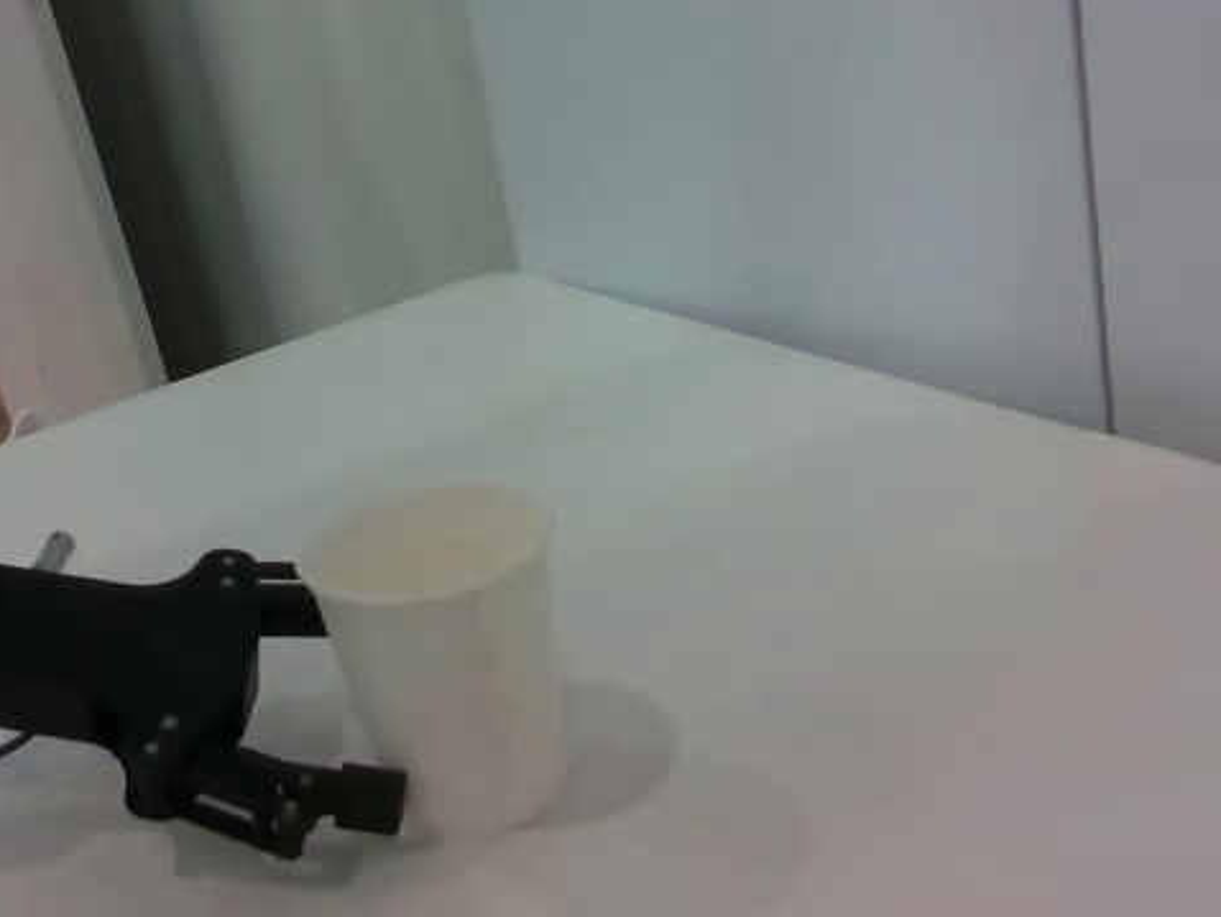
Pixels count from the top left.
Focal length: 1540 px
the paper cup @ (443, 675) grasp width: 5.9 centimeters
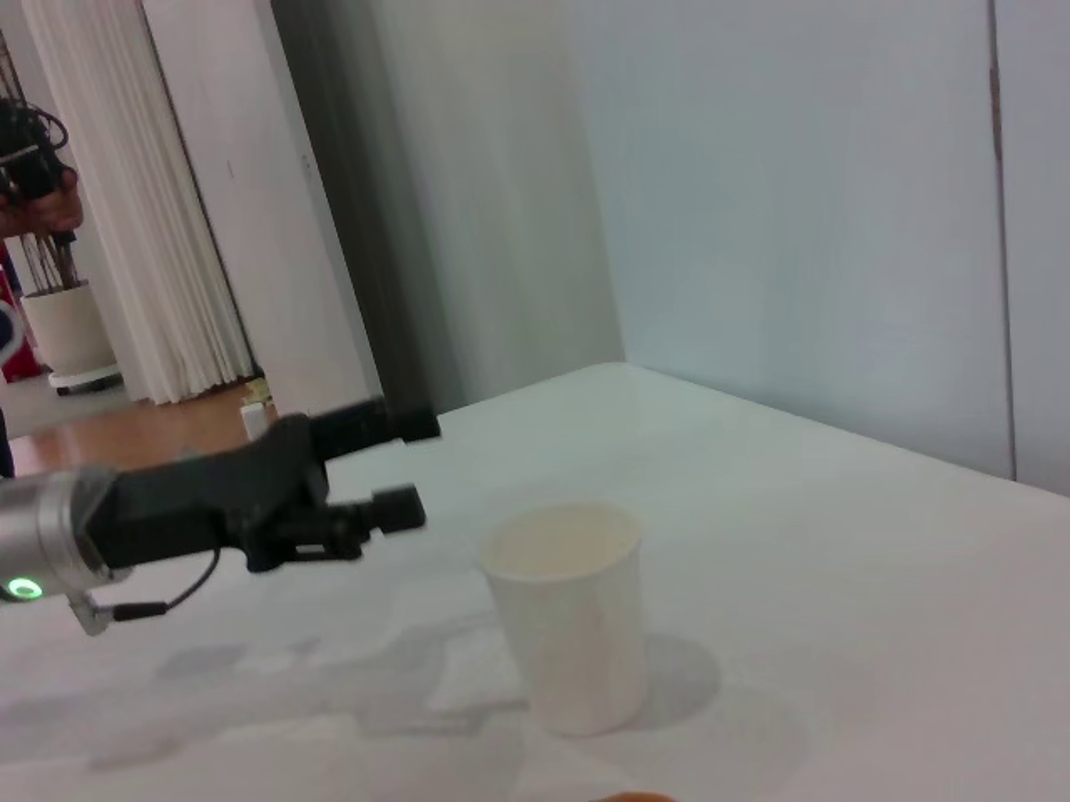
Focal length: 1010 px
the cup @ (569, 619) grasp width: 5.8 centimeters
